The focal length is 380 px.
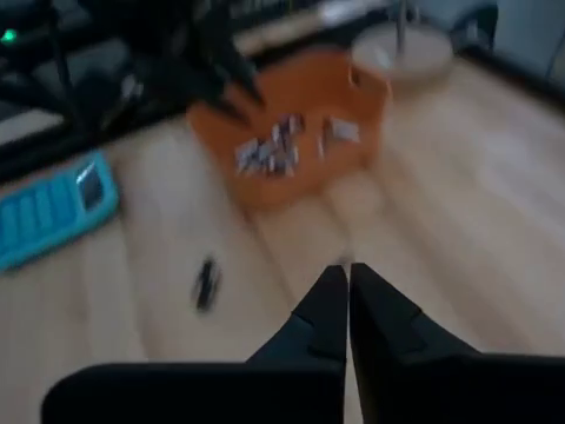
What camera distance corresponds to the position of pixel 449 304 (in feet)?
1.033

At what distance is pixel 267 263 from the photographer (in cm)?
37.7

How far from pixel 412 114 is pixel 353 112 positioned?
7.8 cm

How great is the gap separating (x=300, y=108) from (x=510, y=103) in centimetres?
26.7

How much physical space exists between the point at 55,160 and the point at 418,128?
1.633 ft

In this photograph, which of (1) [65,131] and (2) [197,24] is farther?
(1) [65,131]

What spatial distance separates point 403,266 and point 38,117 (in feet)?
1.992

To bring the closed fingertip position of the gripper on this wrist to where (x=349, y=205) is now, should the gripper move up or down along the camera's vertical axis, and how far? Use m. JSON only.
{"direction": "up", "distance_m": 0.026}

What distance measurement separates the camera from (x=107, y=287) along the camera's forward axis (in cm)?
39.4

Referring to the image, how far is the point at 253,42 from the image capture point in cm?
68.6

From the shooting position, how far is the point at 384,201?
1.318 feet

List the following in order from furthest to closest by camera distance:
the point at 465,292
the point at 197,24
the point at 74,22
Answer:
the point at 74,22
the point at 465,292
the point at 197,24

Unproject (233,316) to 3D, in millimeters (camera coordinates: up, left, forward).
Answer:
(-93, 43, 346)

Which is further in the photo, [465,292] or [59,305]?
[59,305]

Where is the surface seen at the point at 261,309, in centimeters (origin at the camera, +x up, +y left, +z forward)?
(-8.7, 1.8, 34.6)

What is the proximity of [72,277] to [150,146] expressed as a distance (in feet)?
0.693

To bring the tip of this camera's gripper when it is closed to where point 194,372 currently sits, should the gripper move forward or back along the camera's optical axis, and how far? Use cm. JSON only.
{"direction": "back", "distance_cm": 7.2}

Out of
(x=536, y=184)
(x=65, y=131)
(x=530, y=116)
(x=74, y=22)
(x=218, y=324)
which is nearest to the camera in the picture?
(x=218, y=324)

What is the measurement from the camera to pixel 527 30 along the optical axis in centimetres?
209.4

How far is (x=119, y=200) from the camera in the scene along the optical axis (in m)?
0.479

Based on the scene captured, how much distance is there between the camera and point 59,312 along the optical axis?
15.10 inches

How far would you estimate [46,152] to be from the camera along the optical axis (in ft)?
1.819

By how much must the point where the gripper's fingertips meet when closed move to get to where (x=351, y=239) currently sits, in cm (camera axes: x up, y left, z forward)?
(-0.8, -5.2, 26.9)

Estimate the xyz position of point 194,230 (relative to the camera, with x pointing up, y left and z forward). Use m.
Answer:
(-0.020, 0.095, 0.424)

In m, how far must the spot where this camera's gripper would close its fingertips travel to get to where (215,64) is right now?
0.234

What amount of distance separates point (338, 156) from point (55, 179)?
1.145ft

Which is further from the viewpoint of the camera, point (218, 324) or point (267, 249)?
point (267, 249)
